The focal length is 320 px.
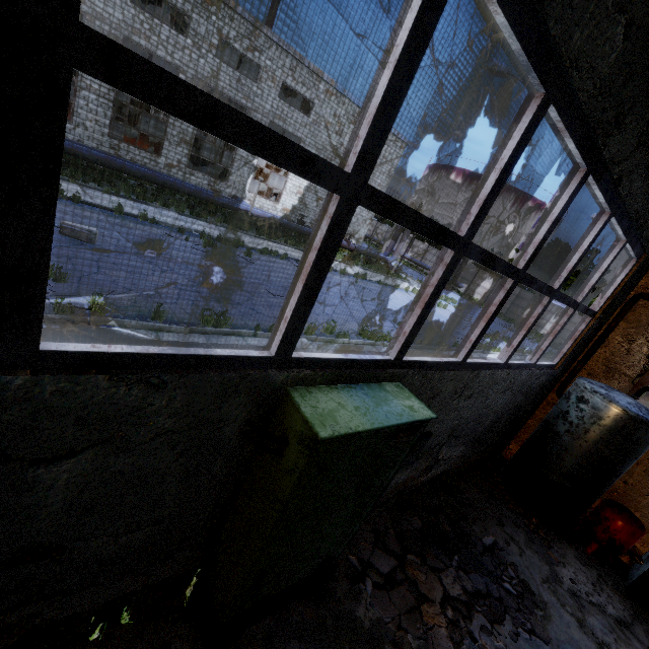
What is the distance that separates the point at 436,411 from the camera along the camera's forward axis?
4.14 meters

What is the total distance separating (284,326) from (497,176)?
1.94 m

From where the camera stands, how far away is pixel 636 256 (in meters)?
5.52

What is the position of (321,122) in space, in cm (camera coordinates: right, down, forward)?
(-20, -1565, 2511)

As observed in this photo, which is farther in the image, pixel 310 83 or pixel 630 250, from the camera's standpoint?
pixel 310 83

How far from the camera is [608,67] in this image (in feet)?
7.85

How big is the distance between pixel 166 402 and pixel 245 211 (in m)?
21.1

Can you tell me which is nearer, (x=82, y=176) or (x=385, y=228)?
(x=82, y=176)

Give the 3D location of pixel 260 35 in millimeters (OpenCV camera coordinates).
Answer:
(-4028, -18045, 20297)

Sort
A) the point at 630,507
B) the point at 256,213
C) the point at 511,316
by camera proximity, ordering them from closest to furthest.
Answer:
1. the point at 630,507
2. the point at 256,213
3. the point at 511,316

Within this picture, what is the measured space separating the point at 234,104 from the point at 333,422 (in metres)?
44.1

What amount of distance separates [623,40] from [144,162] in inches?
947

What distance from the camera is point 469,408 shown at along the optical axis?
15.7ft

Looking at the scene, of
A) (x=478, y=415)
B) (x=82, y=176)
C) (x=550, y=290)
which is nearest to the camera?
(x=550, y=290)

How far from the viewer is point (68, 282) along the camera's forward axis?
279 inches

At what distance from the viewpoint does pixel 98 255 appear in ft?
29.3

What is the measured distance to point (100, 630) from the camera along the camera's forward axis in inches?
104

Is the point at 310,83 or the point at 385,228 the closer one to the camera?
the point at 310,83

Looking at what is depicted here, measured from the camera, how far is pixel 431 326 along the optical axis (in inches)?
714

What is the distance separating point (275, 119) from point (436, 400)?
82.9 feet

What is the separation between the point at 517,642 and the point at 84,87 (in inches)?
1033

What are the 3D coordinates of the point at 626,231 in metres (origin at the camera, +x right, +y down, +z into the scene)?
(4.27, -1.31, 4.60)

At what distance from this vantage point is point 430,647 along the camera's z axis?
353 centimetres
